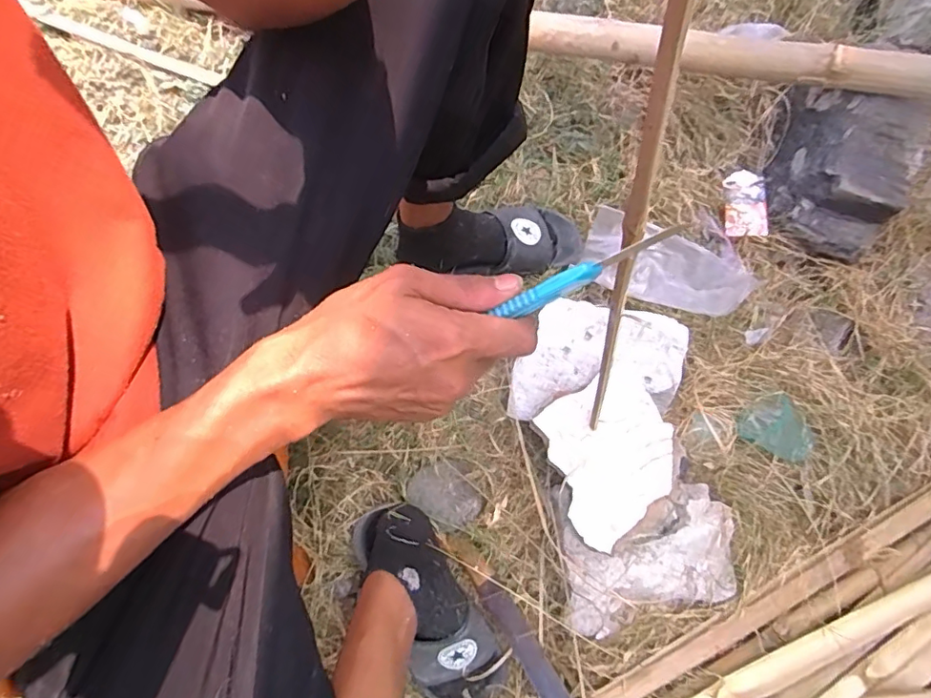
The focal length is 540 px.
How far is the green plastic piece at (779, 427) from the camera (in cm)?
67.8
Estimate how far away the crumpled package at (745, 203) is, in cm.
74.1
